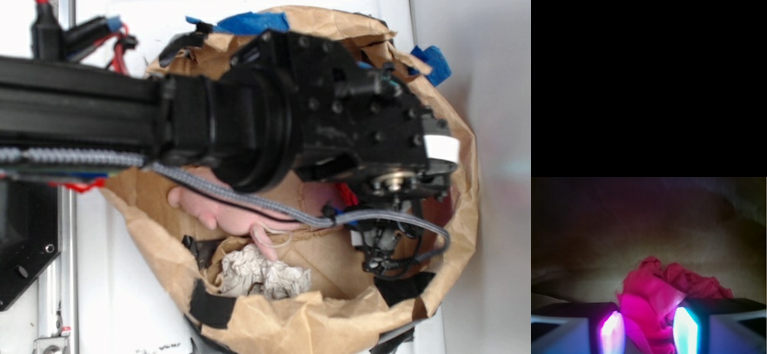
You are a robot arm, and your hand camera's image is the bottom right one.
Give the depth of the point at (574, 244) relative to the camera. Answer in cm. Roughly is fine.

It's about 9 cm away.

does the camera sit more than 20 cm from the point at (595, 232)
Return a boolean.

False

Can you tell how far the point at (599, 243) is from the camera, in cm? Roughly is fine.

That's 9 cm.

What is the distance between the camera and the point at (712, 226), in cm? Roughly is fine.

That's 9 cm.

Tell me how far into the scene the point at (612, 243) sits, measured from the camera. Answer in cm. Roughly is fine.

Roughly 9 cm from the viewpoint.

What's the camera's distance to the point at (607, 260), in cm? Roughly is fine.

Around 9 cm.

